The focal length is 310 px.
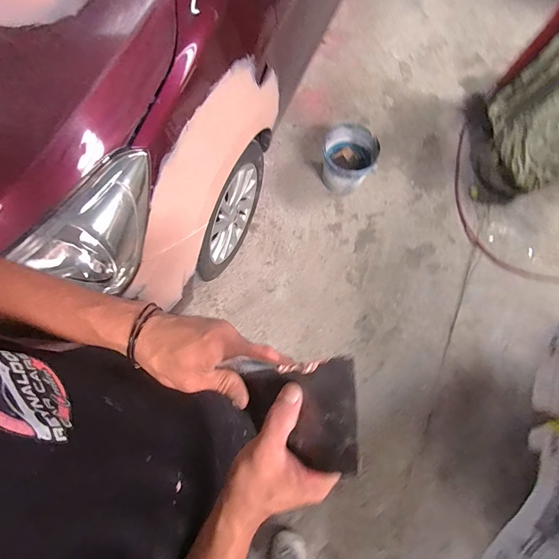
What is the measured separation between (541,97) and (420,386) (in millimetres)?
1413

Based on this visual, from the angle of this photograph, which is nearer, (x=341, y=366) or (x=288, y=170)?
(x=341, y=366)

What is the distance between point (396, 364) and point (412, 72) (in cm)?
172.4

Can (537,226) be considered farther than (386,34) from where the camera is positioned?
No

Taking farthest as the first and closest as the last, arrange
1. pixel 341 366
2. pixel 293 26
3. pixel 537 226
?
pixel 537 226 → pixel 293 26 → pixel 341 366

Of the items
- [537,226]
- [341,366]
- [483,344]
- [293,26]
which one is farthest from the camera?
[537,226]

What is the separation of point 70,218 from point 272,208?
1.08 metres

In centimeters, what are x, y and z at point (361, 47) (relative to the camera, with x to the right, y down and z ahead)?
(50.1, -141.4, 190.1)

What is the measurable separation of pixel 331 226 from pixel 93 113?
1.19 m

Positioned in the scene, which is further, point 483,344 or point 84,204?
point 483,344

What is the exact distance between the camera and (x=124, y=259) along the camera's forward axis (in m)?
0.73

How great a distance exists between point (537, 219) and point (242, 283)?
1.57m

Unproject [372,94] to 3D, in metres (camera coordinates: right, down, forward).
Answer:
(0.560, -1.110, 1.871)

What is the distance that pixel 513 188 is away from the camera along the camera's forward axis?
5.195 ft

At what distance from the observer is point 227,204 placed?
118.8 cm

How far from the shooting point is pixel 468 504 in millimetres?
1208

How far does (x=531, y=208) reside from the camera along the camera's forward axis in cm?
164.7

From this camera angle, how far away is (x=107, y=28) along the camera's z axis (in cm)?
60.3

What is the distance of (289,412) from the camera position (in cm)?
28.3

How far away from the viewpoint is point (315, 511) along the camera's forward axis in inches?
50.46

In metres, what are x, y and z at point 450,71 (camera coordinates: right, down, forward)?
(1.027, -1.255, 1.874)

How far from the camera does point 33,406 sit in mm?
223

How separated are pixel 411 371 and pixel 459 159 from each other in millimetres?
1200
